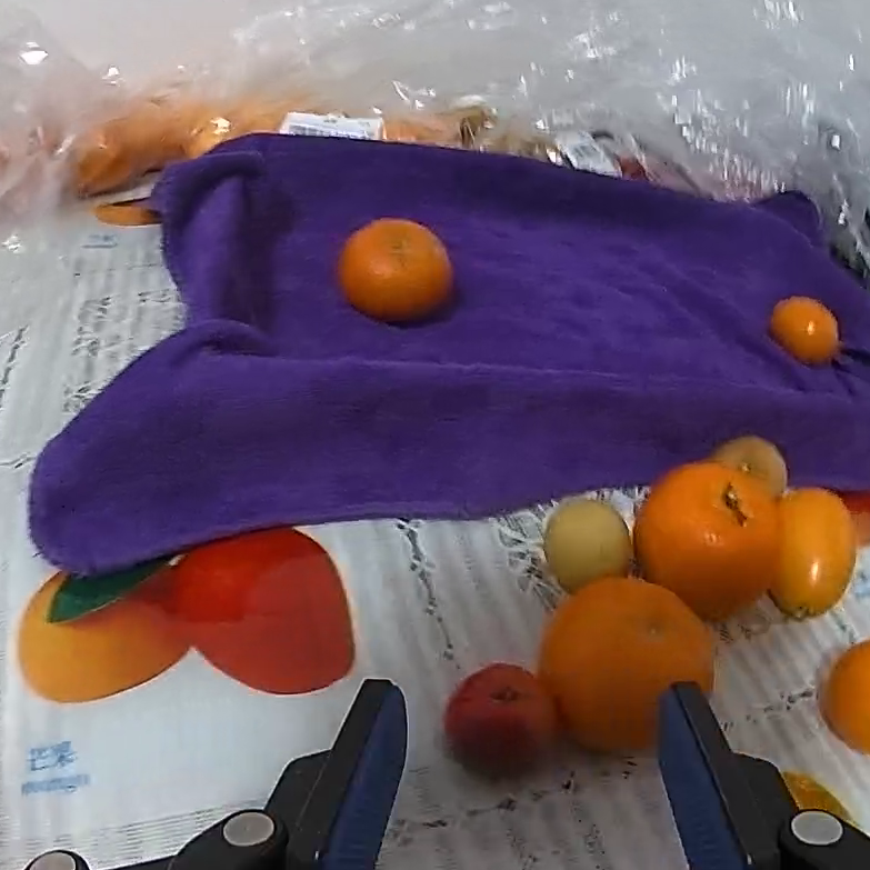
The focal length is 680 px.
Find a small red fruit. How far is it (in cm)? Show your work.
Position in the image: (501, 718)
Opposite edges: (468, 766), (533, 676)
Size in the image = √((533 − 468)² + (766 − 676)²) = 111 px
Actual size ≈ 2.3 cm
Depth = focal length × actual size / size in the image = 680 × 2.3 / 111 = 14.1 cm
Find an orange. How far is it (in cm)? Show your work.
Position in the image: (619, 638)
Opposite edges: (561, 717), (682, 603)
Size in the image = √((682 − 561)² + (717 − 603)²) = 166 px
Actual size ≈ 3.7 cm
Depth = focal length × actual size / size in the image = 680 × 3.7 / 166 = 15.2 cm
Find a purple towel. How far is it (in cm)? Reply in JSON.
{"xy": [600, 342], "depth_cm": 27.2}
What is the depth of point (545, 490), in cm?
19.8
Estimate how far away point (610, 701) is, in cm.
13.6
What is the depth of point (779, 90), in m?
0.37
